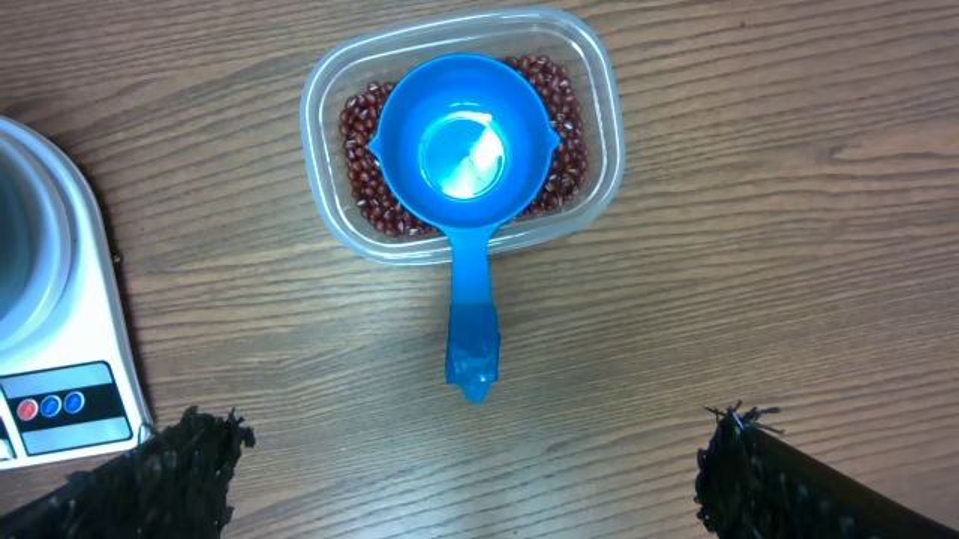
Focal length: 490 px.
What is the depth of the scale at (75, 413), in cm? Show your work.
Physical size ≈ 18.4 cm
Edge pixels: (74, 165), (74, 457)
Size in pixels = 457 - 165 = 292 px
Distance from the camera = focal length * physical size / size in pixels = 490 * 18.4 / 292 = 30.9 cm
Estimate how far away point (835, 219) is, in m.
0.325
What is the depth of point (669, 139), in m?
0.316
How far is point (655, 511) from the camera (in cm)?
33.8
